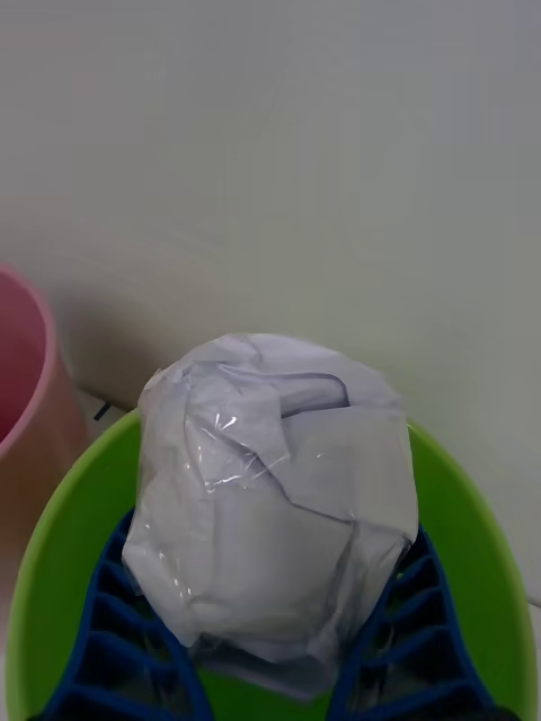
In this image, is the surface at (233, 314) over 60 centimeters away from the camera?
No.
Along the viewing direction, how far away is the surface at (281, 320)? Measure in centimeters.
Approximately 27.8 centimeters.
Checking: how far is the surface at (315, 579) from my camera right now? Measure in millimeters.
Approximately 93 millimeters.
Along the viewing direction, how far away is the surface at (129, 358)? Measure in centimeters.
Approximately 37.5 centimeters.
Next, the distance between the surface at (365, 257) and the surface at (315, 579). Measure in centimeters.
Approximately 17.4 centimeters.
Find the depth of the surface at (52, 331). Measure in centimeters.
Approximately 20.5 centimeters.
